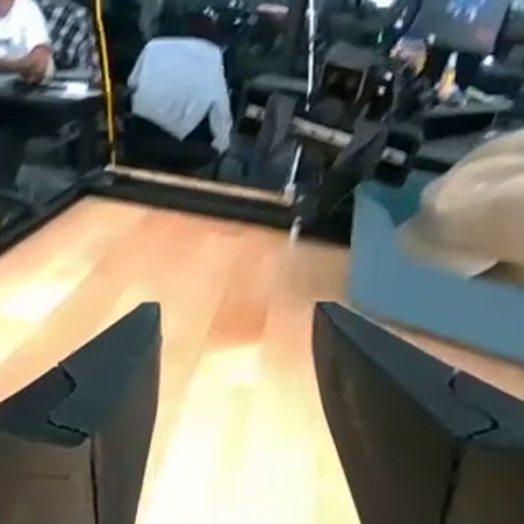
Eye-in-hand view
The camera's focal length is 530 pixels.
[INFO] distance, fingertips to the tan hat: 44.3 cm
